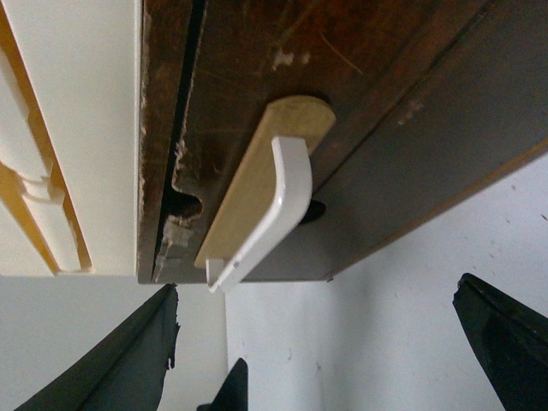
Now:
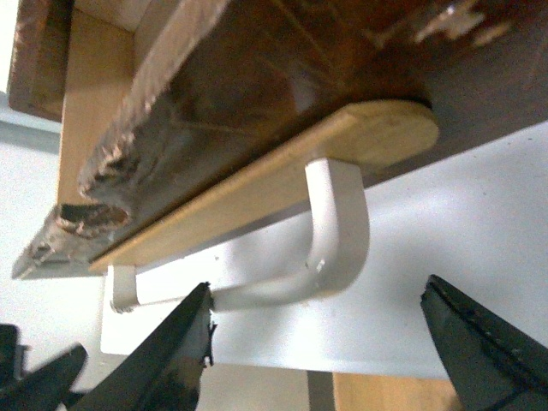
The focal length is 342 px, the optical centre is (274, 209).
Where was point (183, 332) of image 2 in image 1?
on the gripper
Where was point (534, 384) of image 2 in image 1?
on the gripper
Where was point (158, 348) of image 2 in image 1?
on the gripper
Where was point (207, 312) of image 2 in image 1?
on the gripper
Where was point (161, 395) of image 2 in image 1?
on the gripper
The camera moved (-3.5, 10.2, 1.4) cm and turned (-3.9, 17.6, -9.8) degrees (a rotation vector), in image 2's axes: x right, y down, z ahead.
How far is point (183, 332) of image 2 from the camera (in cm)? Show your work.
Same point in image 1: it moves with the camera, so can't triangulate
Depth: about 7.8 cm
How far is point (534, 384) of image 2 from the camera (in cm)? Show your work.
Same point in image 1: it moves with the camera, so can't triangulate
Depth: about 6.3 cm
